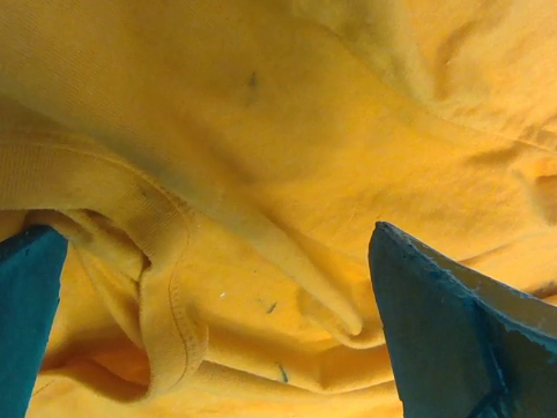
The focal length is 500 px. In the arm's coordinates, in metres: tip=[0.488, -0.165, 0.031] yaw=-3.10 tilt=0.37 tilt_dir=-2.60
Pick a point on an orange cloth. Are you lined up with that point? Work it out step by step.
Orange cloth: pixel (205, 62)
Going straight down, the gripper lands at: (214, 218)
Error right in the picture: about 0.002 m
Error up in the picture: about 0.047 m
Picture right, in the arm's axes = (cos(yaw), sin(yaw)) = (cos(-3.10), sin(-3.10)) = (-0.999, -0.042)
Picture up, in the arm's axes = (-sin(yaw), cos(yaw)) = (0.042, -0.999)
Move = error right * picture right + error up * picture up = 0.002 * (-0.999, -0.042) + 0.047 * (0.042, -0.999) = (0.000, -0.047) m
Target = tip + move = (0.488, -0.165) + (0.000, -0.047) = (0.488, -0.212) m
Distance to move = sqrt(0.000^2 + (-0.047)^2) = 0.047 m
Lined up (within 0.02 m)? 0.047 >= 0.02, so no
